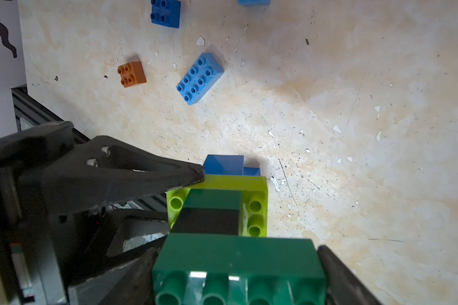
Question: What's the approach-axis offset to the small dark green brick located at <214, 199> from the fingertips, in meters?
Answer: 0.037 m

Question: Work out how much the end effector should move sideways and vertically to point at the brown square located at <131, 74>. Measure in meters.
Answer: Left 0.163 m; up 0.014 m

Question: The small dark green brick located at <214, 199> right of the gripper?
Answer: No

Question: Determine how far the end effector tips are from the oblong dark green brick located at <239, 286>. Measure in meters.
Answer: 0.014 m

Question: Find the depth of the brown square located at <131, 74>. Measure in meters.
Answer: 0.339 m

